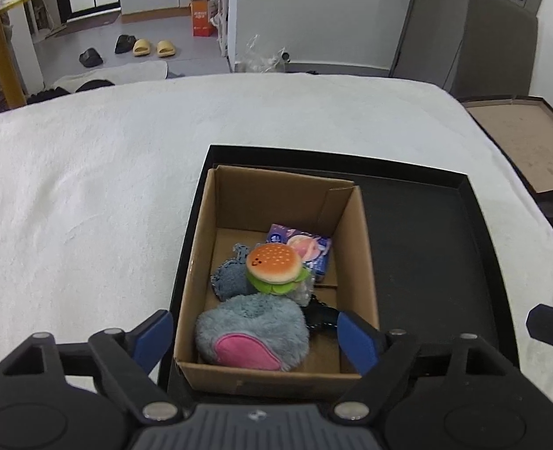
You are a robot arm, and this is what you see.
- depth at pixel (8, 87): 784 millimeters
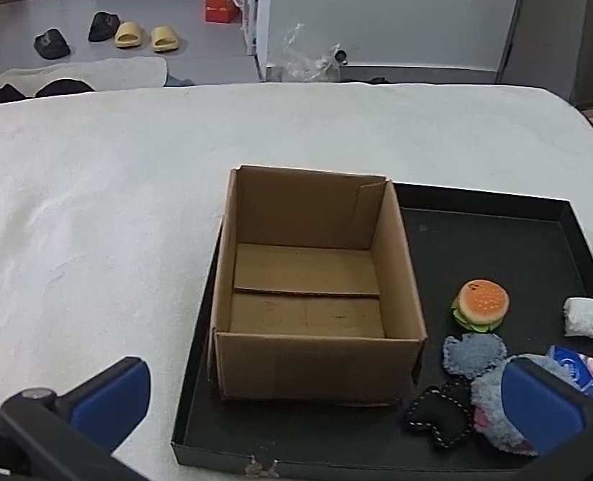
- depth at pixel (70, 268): 539 millimeters
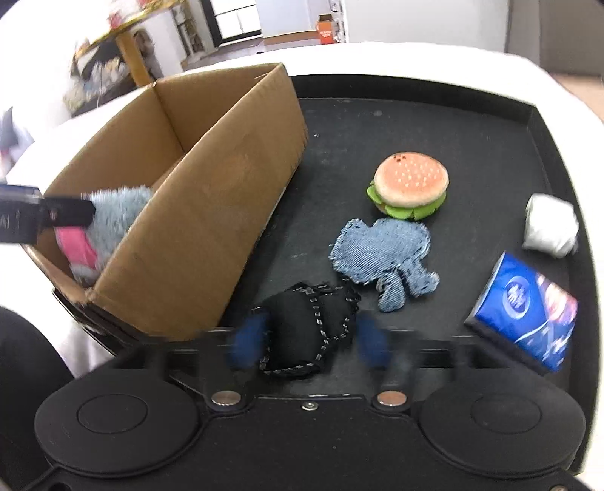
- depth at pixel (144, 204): 149 millimeters
